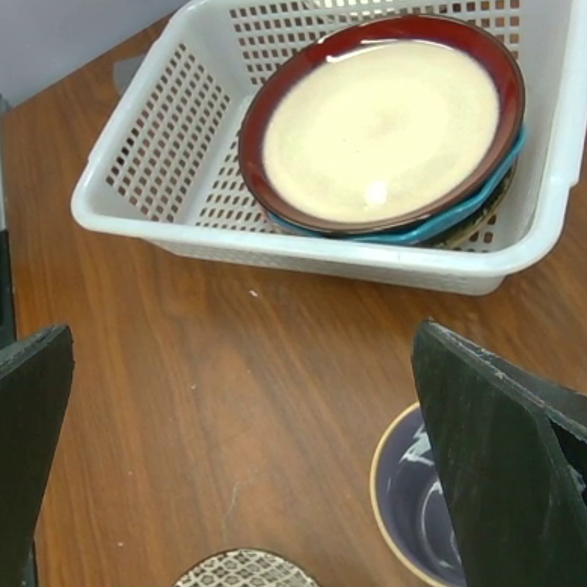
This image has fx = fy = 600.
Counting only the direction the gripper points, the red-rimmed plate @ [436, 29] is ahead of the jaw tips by 33.7 cm.
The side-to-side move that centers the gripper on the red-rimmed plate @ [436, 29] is 14.4 cm right.
